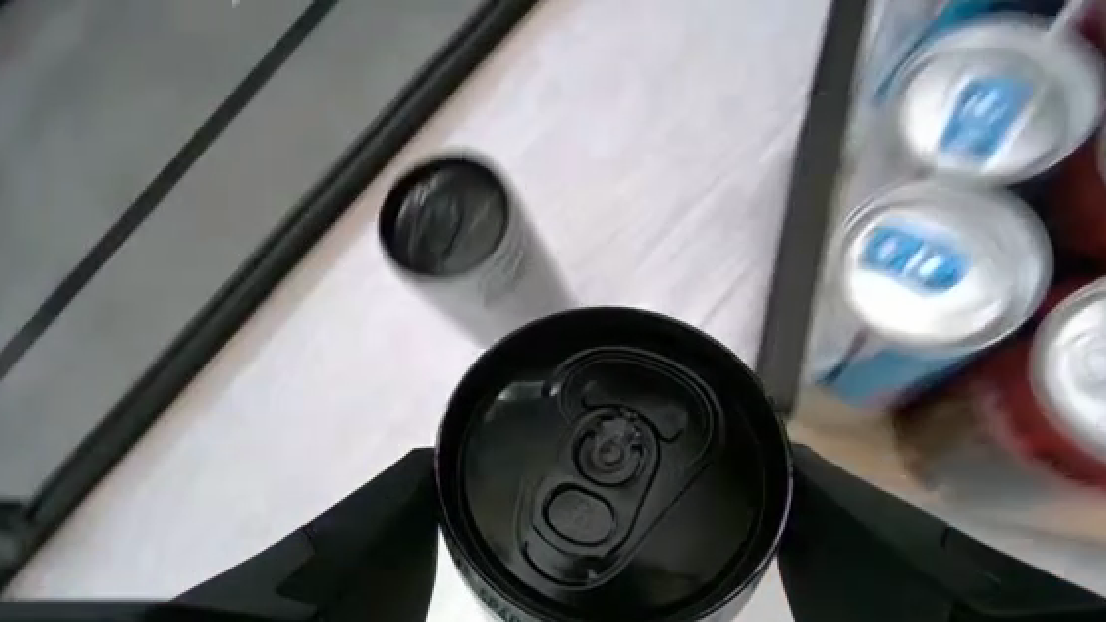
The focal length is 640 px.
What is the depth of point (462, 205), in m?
0.24
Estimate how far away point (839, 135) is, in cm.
18.9
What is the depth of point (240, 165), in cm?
161.9
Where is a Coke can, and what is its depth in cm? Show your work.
Pixel: (1065, 389)
Edges: (1064, 290), (1064, 476)
Apparent span = 476 - 290 = 186 px
Physical span ≈ 5.1 cm
Distance from the camera = focal length × physical span / apparent span = 640 × 5.1 / 186 = 17.5 cm
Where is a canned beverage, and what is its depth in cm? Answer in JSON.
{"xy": [942, 264], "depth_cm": 17.2}
